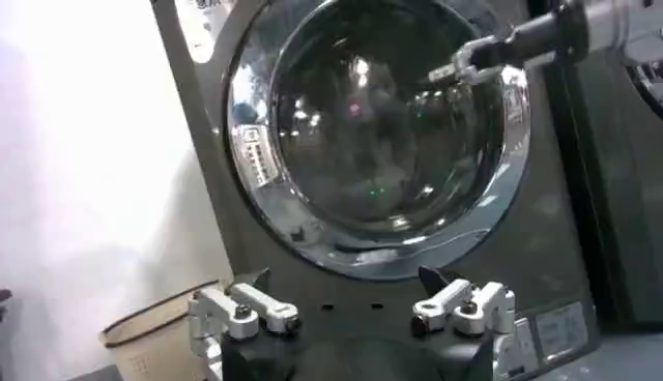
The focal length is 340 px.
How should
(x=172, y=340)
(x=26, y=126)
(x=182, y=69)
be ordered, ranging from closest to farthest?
(x=182, y=69)
(x=172, y=340)
(x=26, y=126)

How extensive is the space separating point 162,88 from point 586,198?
1459 millimetres

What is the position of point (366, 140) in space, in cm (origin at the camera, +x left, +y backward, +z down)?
(-6.6, -67.2, -10.7)

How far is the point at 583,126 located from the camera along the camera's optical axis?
704mm

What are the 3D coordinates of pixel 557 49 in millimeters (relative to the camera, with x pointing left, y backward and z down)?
(-244, -367, -158)

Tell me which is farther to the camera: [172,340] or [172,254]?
[172,254]

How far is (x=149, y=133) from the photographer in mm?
1361

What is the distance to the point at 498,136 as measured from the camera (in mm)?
634

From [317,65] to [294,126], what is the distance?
12.1 centimetres

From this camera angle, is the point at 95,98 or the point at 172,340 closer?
the point at 172,340

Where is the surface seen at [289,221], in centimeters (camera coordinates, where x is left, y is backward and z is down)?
(7.7, -61.8, 4.7)

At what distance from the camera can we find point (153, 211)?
1.365m

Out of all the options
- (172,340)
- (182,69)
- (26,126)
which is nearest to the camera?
(182,69)

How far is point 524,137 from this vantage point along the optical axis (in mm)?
636

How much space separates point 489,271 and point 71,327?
4.949 ft

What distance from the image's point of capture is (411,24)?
615 mm

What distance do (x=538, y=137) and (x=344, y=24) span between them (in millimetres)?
457

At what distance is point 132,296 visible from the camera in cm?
135.0

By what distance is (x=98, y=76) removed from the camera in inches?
52.08

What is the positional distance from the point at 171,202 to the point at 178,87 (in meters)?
0.876

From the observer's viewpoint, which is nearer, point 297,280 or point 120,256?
point 297,280

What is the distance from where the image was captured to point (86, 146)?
1315mm

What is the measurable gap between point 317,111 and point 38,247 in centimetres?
130.9
